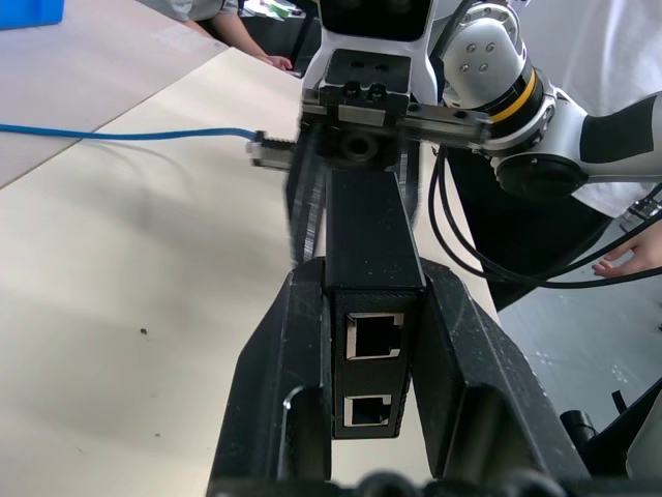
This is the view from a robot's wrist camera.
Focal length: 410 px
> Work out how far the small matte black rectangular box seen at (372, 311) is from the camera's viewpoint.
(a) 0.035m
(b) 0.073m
b
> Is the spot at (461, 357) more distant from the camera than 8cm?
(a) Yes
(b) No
b
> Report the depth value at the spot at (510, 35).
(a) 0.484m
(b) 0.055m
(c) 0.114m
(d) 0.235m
d
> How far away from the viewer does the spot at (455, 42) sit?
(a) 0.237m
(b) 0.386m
a
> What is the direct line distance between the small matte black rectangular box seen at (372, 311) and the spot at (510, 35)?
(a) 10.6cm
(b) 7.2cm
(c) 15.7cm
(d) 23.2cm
d
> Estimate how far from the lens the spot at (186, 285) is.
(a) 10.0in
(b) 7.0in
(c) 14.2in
a
